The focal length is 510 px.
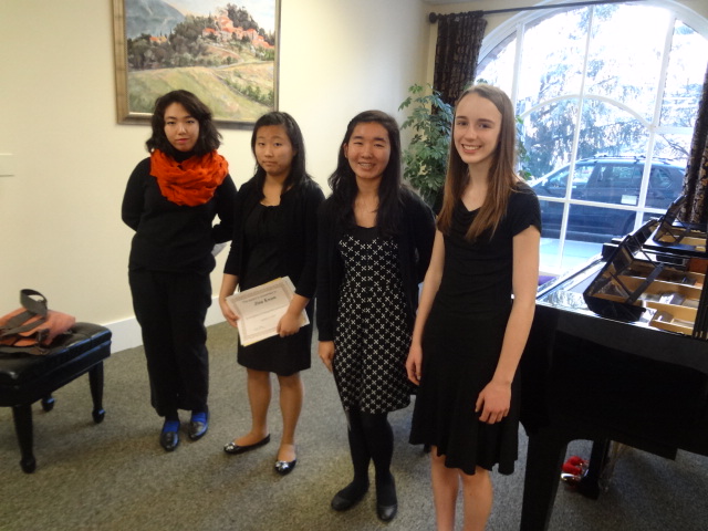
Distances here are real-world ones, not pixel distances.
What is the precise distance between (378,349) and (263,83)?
2.55 m

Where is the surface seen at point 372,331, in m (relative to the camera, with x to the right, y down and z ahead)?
(0.05, 0.19, 1.49)

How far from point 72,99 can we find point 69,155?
0.28 meters

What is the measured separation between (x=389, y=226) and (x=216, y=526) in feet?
3.72

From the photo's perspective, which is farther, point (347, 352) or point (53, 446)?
point (53, 446)

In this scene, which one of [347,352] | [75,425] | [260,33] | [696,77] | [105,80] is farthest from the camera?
[696,77]

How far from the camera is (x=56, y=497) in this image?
5.78 ft

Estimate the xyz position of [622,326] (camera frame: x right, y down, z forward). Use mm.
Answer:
(631, 144, 1196)

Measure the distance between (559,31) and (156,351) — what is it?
14.1 feet

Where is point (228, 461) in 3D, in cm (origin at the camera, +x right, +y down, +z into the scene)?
(-49, 77, 200)

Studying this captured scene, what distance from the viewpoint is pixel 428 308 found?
1.38 meters

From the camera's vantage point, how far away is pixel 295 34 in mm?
3600

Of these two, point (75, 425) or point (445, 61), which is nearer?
point (75, 425)

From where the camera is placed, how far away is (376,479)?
1.74 m

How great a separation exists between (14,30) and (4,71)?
0.62 ft

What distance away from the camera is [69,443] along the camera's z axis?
6.80ft

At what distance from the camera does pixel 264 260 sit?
1755 millimetres

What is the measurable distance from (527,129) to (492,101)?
4.03m

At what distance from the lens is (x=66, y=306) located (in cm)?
273

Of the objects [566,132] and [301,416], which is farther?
[566,132]

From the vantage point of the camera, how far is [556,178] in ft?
15.6

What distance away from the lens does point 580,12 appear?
14.3 feet

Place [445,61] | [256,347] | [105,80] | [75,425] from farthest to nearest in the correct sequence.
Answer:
1. [445,61]
2. [105,80]
3. [75,425]
4. [256,347]
